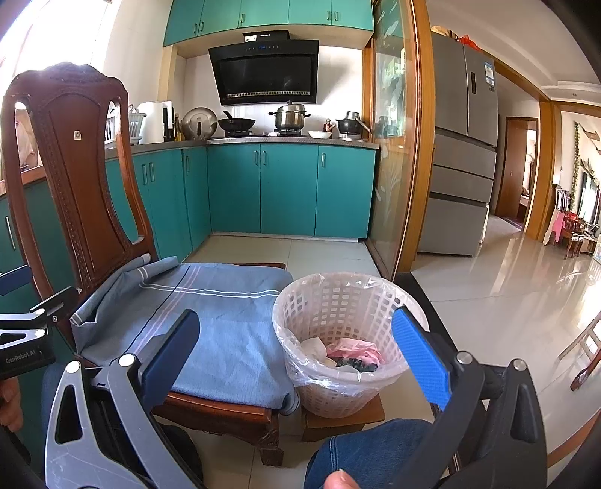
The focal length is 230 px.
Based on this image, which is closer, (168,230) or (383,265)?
(168,230)

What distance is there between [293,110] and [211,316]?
66.72 inches

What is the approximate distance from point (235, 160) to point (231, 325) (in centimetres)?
145.7

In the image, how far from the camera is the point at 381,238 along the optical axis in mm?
1469

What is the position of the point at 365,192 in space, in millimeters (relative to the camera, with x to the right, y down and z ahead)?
(509, -391, 1652)

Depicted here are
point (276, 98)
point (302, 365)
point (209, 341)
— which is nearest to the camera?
point (302, 365)

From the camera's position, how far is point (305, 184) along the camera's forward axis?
5.406 ft

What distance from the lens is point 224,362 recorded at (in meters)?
0.319

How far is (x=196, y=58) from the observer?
1632mm

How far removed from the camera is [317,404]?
36.0cm

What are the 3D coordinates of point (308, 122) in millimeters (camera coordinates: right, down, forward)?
(106, -1110, 1902)

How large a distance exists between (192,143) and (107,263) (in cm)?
119.9

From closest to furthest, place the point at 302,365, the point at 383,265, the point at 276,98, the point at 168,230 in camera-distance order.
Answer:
the point at 302,365, the point at 168,230, the point at 383,265, the point at 276,98

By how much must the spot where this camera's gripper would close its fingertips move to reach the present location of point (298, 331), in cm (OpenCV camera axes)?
(0.2, 14.8, 33.8)

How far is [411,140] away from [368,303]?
900mm

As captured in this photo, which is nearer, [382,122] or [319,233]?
[382,122]

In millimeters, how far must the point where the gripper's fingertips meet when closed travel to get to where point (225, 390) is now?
239

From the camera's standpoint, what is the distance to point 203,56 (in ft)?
5.341

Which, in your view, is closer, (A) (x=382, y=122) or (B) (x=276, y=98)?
(A) (x=382, y=122)

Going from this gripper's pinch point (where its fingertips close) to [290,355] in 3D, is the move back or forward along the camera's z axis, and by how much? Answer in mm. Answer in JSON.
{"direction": "forward", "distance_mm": 162}

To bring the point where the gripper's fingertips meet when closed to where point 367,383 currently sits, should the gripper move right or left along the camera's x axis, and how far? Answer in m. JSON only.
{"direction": "right", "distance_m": 0.093}

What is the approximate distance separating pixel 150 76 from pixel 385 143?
1961mm

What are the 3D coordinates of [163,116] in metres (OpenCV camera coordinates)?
(-0.768, -0.736, 1.008)

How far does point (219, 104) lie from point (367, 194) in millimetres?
1625

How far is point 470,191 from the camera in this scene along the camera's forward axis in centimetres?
139.7

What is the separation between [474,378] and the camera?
0.164 ft

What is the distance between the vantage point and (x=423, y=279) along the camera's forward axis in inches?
52.98
